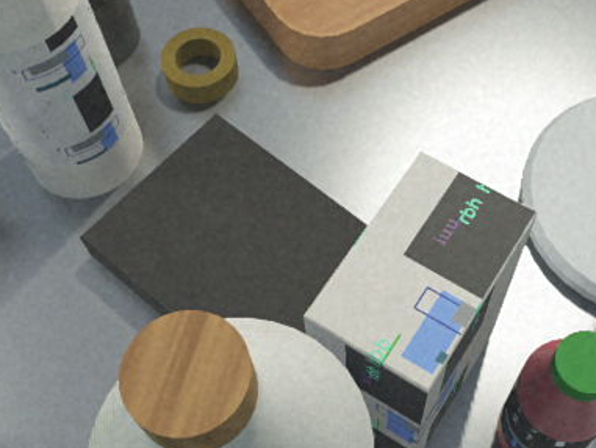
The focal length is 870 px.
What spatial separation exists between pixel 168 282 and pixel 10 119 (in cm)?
12.9

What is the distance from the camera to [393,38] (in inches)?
24.83

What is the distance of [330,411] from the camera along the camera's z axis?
0.251 metres

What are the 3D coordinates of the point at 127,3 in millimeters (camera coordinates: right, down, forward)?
(-118, -152, 613)

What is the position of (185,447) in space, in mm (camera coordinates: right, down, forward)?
(-25, 51, 201)

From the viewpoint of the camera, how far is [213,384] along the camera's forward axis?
0.199 meters

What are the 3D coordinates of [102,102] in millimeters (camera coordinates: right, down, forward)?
(-115, -72, 525)

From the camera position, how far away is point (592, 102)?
57.7 centimetres

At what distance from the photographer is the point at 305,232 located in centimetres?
53.6

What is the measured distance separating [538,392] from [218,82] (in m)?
0.313

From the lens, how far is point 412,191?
39.6cm

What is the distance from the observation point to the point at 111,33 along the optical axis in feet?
2.003

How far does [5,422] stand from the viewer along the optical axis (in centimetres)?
52.1

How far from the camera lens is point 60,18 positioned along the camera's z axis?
0.457m
